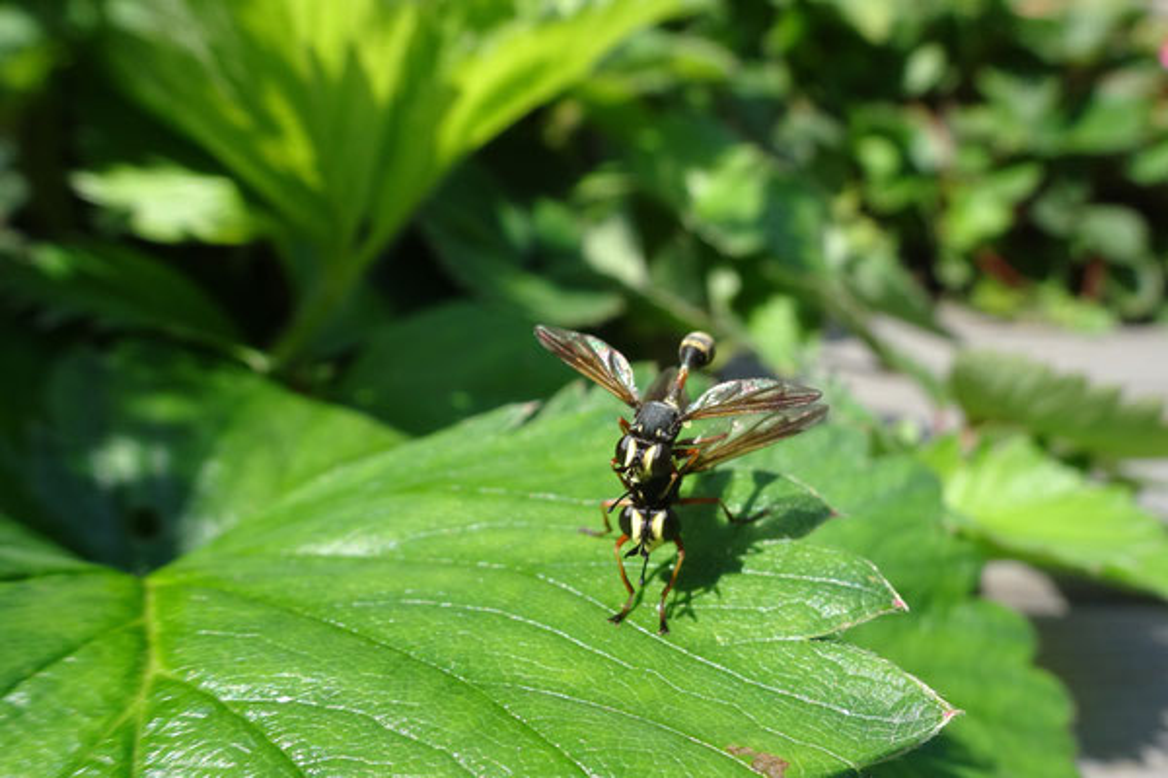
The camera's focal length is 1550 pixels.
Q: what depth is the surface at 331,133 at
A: 3.5 in.
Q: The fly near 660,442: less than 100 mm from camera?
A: Yes.
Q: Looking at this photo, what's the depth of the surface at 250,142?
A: 3.5 in.
